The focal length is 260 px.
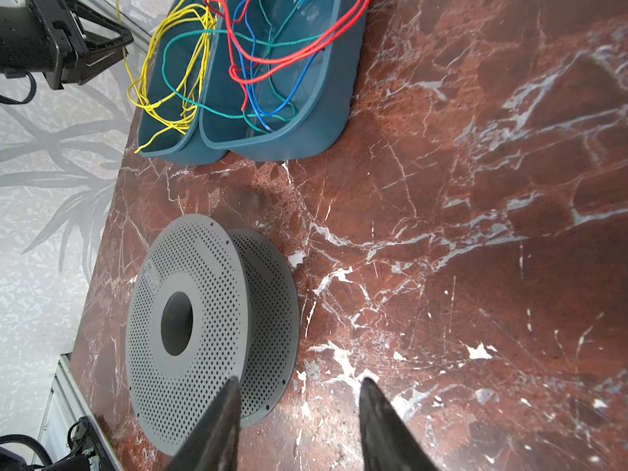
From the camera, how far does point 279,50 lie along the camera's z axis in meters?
0.327

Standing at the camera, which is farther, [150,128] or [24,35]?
[150,128]

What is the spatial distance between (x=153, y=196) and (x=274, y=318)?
34.8 cm

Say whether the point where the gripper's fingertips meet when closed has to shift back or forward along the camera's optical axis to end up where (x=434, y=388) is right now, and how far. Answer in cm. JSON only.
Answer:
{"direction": "forward", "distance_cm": 8.9}

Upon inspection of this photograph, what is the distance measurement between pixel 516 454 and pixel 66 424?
730 millimetres

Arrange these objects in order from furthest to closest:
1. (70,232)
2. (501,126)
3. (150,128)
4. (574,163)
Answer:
(70,232) > (150,128) > (501,126) > (574,163)

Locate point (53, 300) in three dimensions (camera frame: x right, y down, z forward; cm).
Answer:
(-59.0, 13.8, 55.6)

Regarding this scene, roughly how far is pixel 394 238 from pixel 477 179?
0.220 feet

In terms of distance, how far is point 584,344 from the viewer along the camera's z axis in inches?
5.95

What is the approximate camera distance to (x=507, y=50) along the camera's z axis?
19.7cm

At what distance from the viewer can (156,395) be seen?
0.778 feet

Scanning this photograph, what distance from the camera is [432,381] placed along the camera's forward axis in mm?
184

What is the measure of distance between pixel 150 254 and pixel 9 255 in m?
0.476

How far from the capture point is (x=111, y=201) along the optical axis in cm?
56.8

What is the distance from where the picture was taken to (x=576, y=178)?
16.6 cm

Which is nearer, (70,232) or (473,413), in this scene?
(473,413)

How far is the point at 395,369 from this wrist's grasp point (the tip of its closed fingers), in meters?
0.129

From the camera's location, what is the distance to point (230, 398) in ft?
0.260

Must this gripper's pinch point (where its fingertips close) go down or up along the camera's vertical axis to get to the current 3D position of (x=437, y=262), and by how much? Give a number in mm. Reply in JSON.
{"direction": "up", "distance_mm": 33}

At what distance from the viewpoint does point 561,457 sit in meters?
0.148

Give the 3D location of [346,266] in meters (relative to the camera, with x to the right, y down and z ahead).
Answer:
(0.027, 0.025, 0.233)

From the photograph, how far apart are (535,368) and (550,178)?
105 mm

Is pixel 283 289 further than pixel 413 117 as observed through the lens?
Yes

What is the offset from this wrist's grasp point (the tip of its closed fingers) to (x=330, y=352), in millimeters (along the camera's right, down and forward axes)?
(21, 42, 132)

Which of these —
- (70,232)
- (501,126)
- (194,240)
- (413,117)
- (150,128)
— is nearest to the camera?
(501,126)

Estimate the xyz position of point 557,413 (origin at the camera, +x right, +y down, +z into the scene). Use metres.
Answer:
(0.130, 0.090, 0.151)

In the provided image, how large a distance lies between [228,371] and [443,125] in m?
0.239
